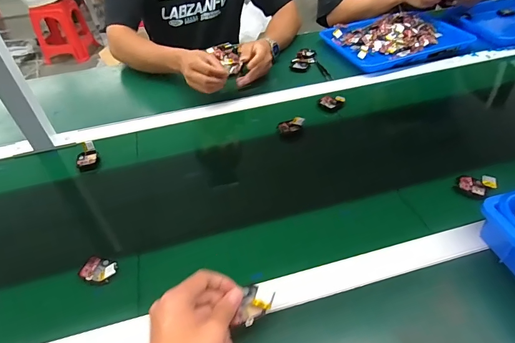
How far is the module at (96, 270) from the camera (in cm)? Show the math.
Edges: (79, 270), (117, 270)
Actual size ≈ 5.2 cm
Size in the image = 117 − 79 = 38 px
Focal length ≈ 350 px
Distance = focal length × actual size ÷ size in the image = 350 × 5.2 ÷ 38 = 47.9 cm
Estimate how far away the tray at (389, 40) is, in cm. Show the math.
Edges: (320, 32), (476, 40)
Actual size ≈ 41.4 cm
Size in the image = √((476 − 320)² + (40 − 32)²) = 156 px
Distance = focal length × actual size ÷ size in the image = 350 × 41.4 ÷ 156 = 92.9 cm
